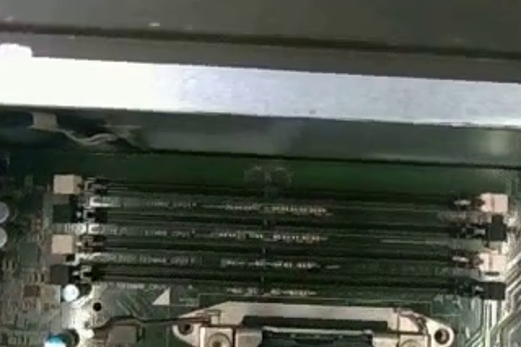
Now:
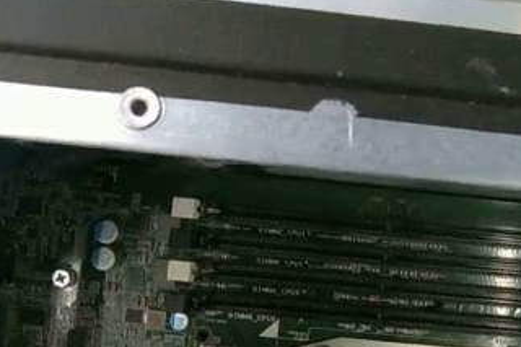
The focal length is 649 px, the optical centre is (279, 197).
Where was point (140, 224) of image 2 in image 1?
[34, 203]
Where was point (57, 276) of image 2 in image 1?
out of view
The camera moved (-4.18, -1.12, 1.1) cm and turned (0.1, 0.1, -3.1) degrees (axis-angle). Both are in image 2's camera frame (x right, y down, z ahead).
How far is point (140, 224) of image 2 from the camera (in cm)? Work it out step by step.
In image 1: (34, 203)
Lens distortion: small
Without the rotation = (34, 203) rotated by (-0.1, -0.1, 3.1) degrees = (33, 191)
Parallax in x = 33 - 140 = -107 px
Pixels from centre = 33 - 279 = -246 px
Depth = (focal length × move right - pixels from centre × move ahead) / parallax = (649 × (-4.18) - (-246) × 1.1) / (-107) = (-2712.82 - (-270.6)) / (-107) = -2442.22 / (-107) = 22.8 cm
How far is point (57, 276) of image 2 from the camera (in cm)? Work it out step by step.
In image 1: out of view, so can't triangulate
Estimated depth ≈ 22.1 cm
